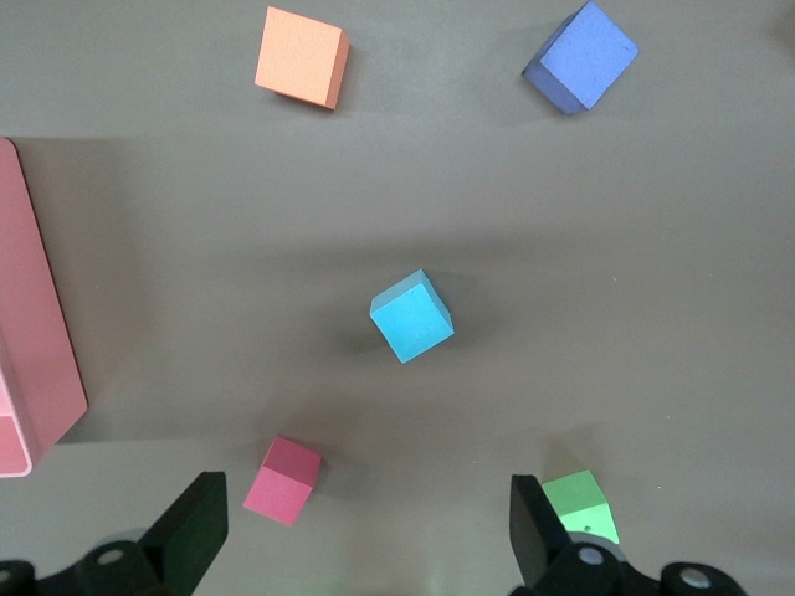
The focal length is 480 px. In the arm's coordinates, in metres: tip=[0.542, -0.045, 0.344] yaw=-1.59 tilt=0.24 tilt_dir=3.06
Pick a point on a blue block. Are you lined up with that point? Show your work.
Blue block: pixel (586, 55)
Where the gripper would land: (395, 252)
Gap right in the image: about 0.162 m
Gap up in the image: about 0.173 m
Image right, in the arm's axes = (cos(yaw), sin(yaw)) = (cos(-1.59), sin(-1.59)) = (-0.019, -1.000)
Image up, in the arm's axes = (-sin(yaw), cos(yaw)) = (1.000, -0.019)
Move = gap right * image right + gap up * image up = 0.162 * (-0.019, -1.000) + 0.173 * (1.000, -0.019) = (0.170, -0.165) m
Target = tip + move = (0.542, -0.045) + (0.170, -0.165) = (0.712, -0.210) m
Distance to move = sqrt(0.170^2 + (-0.165)^2) = 0.237 m
Lined up (within 0.02 m)? 0.237 >= 0.02, so no
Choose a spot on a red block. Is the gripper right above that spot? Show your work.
Red block: pixel (282, 487)
Where the gripper would land: (395, 252)
Gap right in the image: about -0.126 m
Gap up in the image: about -0.239 m
Image right, in the arm's axes = (cos(yaw), sin(yaw)) = (cos(-1.59), sin(-1.59)) = (-0.019, -1.000)
Image up, in the arm's axes = (-sin(yaw), cos(yaw)) = (1.000, -0.019)
Move = gap right * image right + gap up * image up = -0.126 * (-0.019, -1.000) + (-0.239) * (1.000, -0.019) = (-0.237, 0.131) m
Target = tip + move = (0.542, -0.045) + (-0.237, 0.131) = (0.305, 0.086) m
Distance to move = sqrt((-0.237)^2 + 0.131^2) = 0.271 m
Lined up (within 0.02 m)? 0.271 >= 0.02, so no
